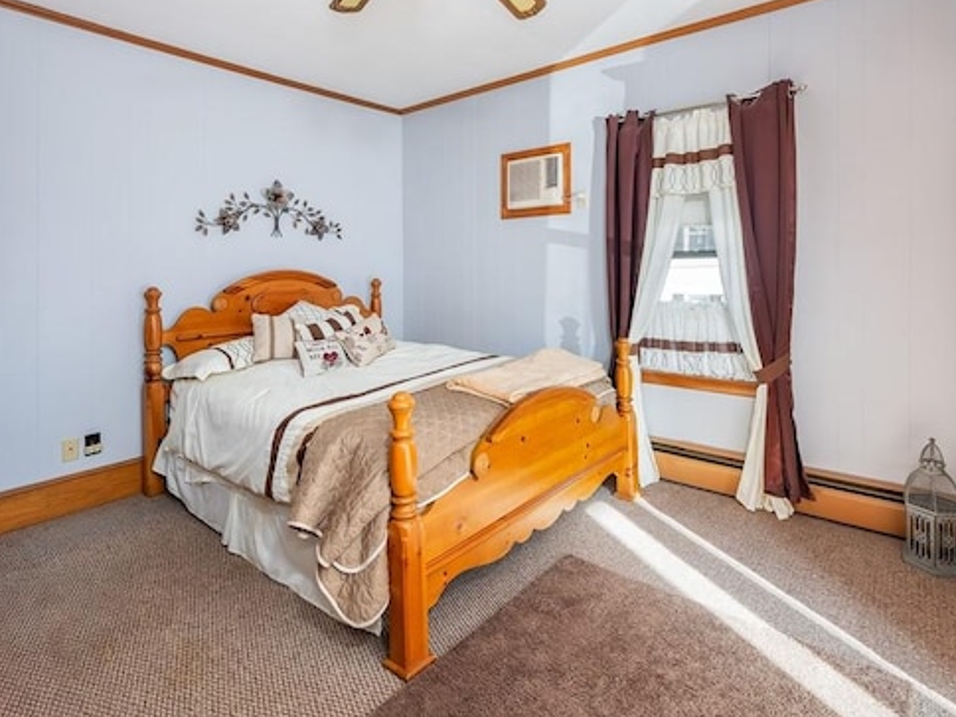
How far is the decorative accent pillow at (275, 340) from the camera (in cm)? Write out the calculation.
Opposite edges: (265, 314), (265, 362)
Real size ≈ 28.7 cm
Size in pixels = 362 − 314 = 48 px
Focal length ≈ 530 px
Distance from the camera = focal length × real size ÷ size in pixels = 530 × 28.7 ÷ 48 = 316.9 cm
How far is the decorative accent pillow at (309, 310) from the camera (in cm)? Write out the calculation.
Opposite edges: (281, 313), (330, 312)
Real size ≈ 30.8 cm
Size in pixels = √((330 − 281)² + (313 − 312)²) = 49 px
Distance from the camera = focal length × real size ÷ size in pixels = 530 × 30.8 ÷ 49 = 333.1 cm
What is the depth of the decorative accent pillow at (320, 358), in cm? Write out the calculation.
Opposite edges: (297, 358), (346, 358)
Real size ≈ 27.7 cm
Size in pixels = 346 − 297 = 49 px
Distance from the camera = focal length × real size ÷ size in pixels = 530 × 27.7 ÷ 49 = 299.6 cm
